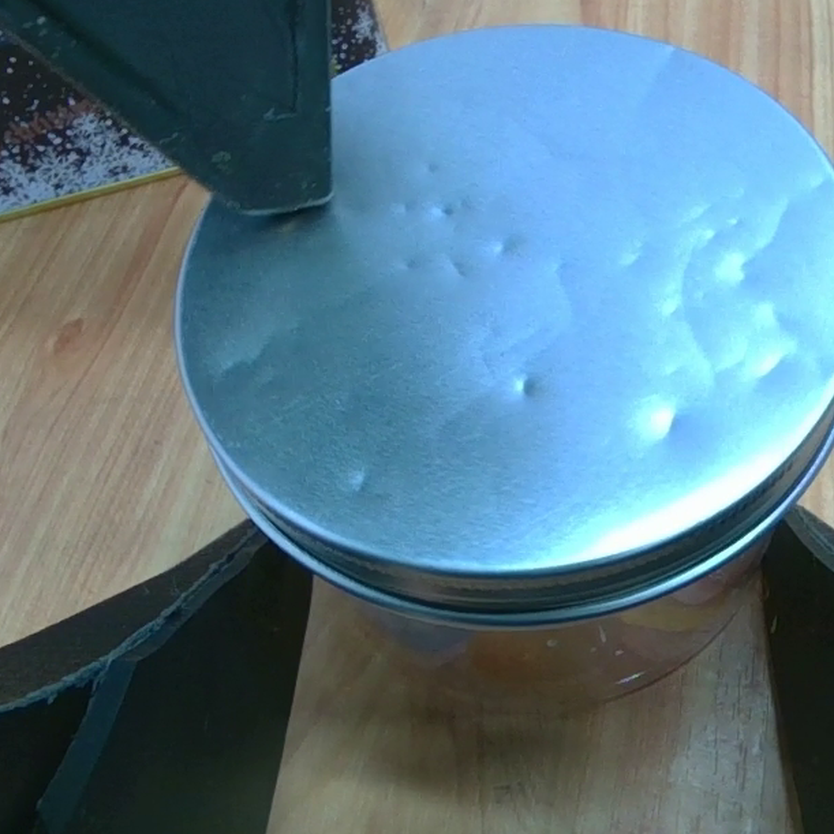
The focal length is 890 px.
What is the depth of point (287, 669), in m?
0.128
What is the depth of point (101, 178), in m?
0.212
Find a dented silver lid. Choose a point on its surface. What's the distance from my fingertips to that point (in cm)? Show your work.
Where the fingertips would meet: pixel (539, 532), depth ≈ 14.9 cm
Dented silver lid: pixel (519, 309), depth ≈ 10.0 cm
Ahead = object depth - fingertip depth = 10.0 - 14.9 = -4.9 cm
Right of the fingertips ≈ -0.2 cm
Down from the fingertips ≈ -3.1 cm
Total distance = sqrt(ahead^2 + right^2 + down^2) = sqrt((-4.9)^2 + (-0.2)^2 + (-3.1)^2) = 5.8 cm
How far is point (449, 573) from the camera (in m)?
0.086
